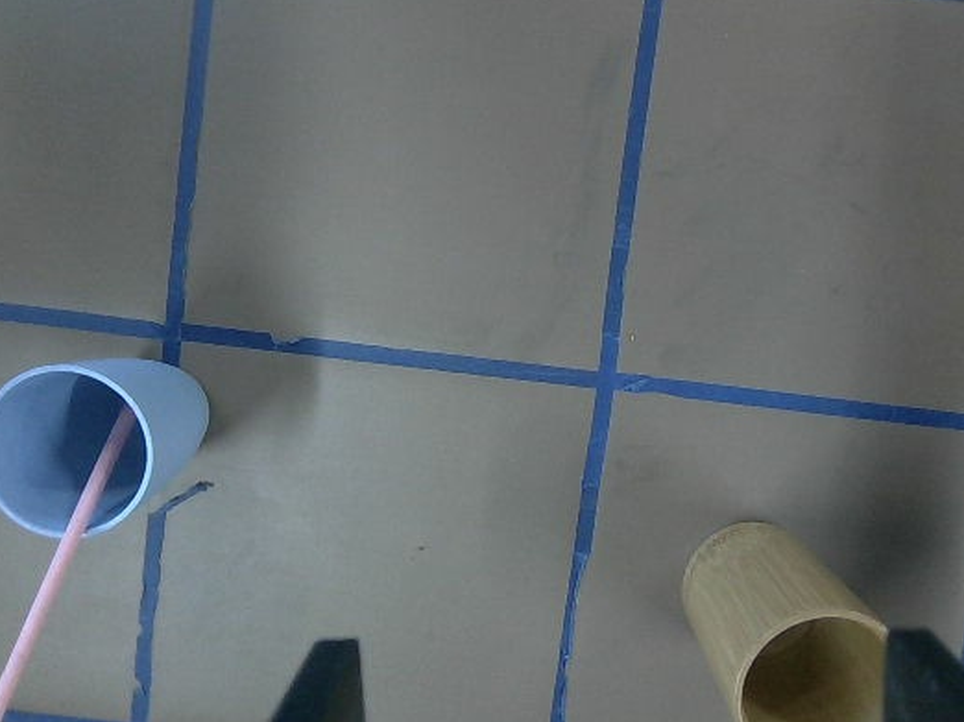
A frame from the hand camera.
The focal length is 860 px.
my fingertips and the cup at (x=91, y=447): how far apart? In millimeters, please. No need to be exact. Just the number. 392
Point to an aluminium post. Can't see any aluminium post.
